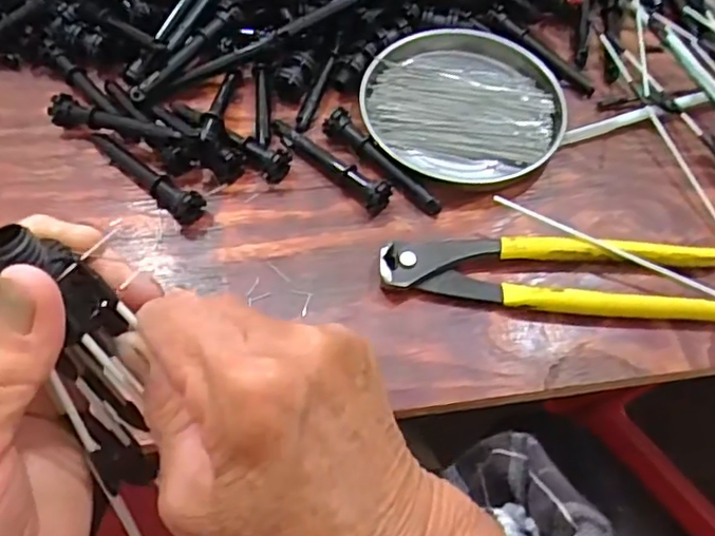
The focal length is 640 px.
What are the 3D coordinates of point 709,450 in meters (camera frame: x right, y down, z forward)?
(0.581, 0.301, 1.058)

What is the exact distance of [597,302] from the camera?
1.165 ft

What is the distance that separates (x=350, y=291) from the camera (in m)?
0.376

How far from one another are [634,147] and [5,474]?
40.8 centimetres

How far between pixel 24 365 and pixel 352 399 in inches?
3.64

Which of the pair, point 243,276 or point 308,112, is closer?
point 243,276

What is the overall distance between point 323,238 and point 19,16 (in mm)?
262

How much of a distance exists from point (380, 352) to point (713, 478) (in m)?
0.960

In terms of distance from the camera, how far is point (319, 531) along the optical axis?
175 millimetres

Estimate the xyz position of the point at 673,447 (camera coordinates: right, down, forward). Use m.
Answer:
(0.563, 0.321, 1.141)

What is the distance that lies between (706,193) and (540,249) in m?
0.132

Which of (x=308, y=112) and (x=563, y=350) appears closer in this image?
(x=563, y=350)

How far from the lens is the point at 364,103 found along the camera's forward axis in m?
0.431

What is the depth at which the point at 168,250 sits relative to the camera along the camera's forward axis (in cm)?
38.8

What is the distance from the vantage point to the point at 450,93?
0.441 metres

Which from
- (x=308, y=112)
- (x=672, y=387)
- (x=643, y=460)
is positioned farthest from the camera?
(x=672, y=387)

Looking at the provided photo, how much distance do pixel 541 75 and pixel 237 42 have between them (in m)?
0.214

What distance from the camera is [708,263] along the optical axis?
1.268ft

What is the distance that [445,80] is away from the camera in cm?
44.8

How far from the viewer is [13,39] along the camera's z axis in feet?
1.460

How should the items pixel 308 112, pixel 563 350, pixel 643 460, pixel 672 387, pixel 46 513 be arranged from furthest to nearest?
1. pixel 672 387
2. pixel 643 460
3. pixel 308 112
4. pixel 563 350
5. pixel 46 513

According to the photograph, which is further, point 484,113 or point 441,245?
point 484,113

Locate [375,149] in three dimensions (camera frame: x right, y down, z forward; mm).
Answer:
(12, -77, 413)
